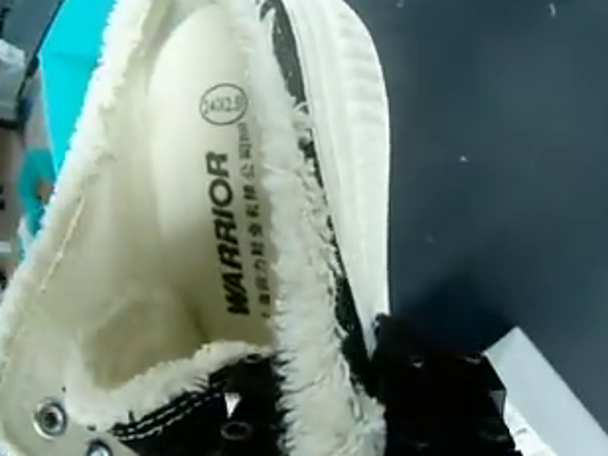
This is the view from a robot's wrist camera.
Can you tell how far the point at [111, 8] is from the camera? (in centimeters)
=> 64
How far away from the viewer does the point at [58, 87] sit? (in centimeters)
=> 61
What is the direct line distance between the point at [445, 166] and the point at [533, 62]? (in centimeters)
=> 13
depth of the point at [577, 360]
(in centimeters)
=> 29
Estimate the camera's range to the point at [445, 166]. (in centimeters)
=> 37
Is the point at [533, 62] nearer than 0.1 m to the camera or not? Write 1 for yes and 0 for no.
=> 0
